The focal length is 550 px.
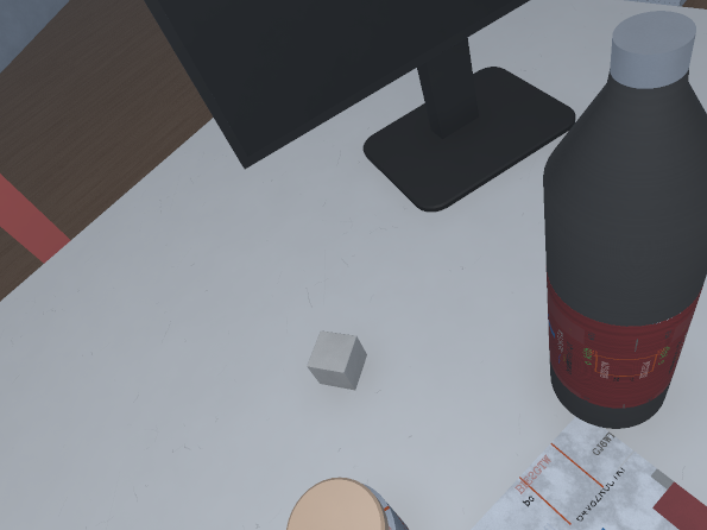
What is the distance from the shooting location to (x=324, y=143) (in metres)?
0.754

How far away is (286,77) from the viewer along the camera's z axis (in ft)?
1.699

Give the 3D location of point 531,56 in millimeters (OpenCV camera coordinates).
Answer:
(240, -280, 739)

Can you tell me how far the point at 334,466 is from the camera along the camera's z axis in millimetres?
477

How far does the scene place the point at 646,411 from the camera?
16.13 inches

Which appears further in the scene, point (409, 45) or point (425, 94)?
point (425, 94)

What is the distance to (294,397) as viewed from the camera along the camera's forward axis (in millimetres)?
530

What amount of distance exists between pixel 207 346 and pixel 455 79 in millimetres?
406

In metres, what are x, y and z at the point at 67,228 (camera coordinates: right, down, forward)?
(-0.999, -0.127, 1.949)

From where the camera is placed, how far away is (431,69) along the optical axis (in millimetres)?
603

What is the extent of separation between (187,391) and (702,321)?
0.482 meters

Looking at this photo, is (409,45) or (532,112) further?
(532,112)

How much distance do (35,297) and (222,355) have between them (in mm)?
319

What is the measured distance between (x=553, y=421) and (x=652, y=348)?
0.140m

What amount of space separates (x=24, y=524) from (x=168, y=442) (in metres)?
0.152

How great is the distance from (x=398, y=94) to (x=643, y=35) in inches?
22.60

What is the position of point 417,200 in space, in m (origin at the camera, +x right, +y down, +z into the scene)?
(0.073, -0.073, 0.625)

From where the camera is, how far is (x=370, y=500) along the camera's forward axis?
1.176ft

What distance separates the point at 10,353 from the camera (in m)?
0.680

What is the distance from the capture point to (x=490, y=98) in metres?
0.696
